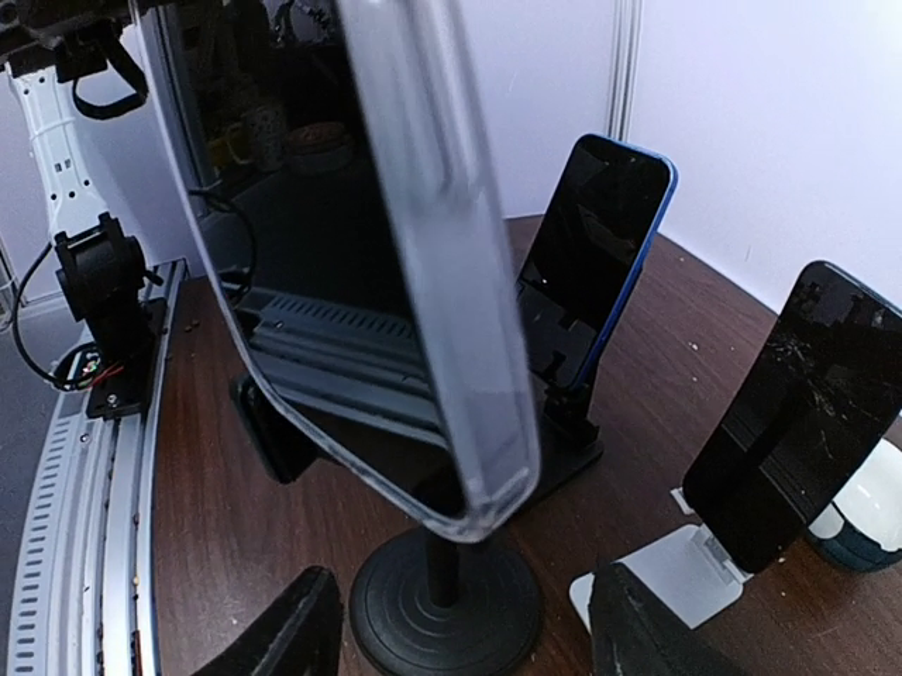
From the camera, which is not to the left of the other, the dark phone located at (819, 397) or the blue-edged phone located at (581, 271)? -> the dark phone
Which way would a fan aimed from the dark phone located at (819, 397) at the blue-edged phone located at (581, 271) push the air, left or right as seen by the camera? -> left
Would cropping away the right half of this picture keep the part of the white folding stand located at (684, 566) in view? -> no
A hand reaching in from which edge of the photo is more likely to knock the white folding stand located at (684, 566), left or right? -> right
